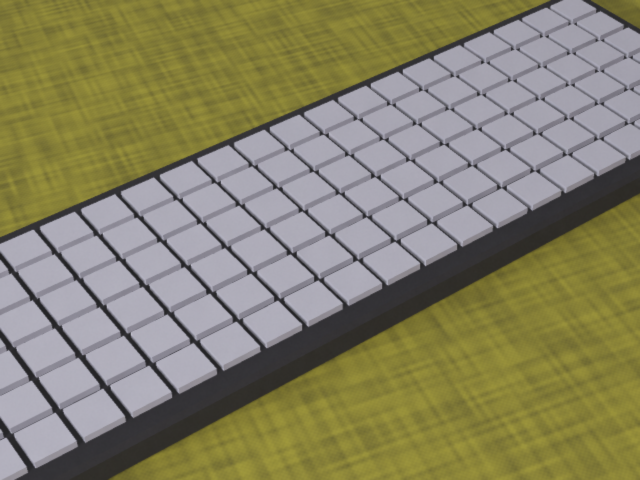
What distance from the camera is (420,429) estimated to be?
1.545ft

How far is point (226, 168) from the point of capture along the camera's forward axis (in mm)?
561

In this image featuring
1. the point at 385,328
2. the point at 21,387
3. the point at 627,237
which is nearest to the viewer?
the point at 21,387

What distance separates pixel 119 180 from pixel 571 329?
0.697 ft

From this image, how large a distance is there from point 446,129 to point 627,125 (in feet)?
0.265

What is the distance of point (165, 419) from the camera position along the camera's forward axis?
45.9cm

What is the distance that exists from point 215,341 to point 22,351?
71mm

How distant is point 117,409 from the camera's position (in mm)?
459

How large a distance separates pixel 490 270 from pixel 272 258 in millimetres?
89

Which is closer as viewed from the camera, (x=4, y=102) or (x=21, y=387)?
(x=21, y=387)

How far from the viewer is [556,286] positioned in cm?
52.6

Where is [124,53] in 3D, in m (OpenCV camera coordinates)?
(-0.100, -0.095, 0.662)

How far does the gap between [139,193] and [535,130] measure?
0.178 metres

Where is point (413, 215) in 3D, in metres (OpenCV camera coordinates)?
(0.039, -0.010, 0.535)

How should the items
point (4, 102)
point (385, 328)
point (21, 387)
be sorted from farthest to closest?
1. point (4, 102)
2. point (385, 328)
3. point (21, 387)

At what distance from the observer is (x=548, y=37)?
0.639m

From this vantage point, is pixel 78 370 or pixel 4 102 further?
pixel 4 102

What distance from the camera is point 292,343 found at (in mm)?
485

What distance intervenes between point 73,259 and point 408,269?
0.134 meters

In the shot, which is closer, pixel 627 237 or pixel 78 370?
pixel 78 370

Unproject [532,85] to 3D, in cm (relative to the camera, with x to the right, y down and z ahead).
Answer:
(9.9, -7.2, 60.3)

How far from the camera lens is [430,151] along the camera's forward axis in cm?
56.7

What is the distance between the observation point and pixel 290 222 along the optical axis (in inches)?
20.99
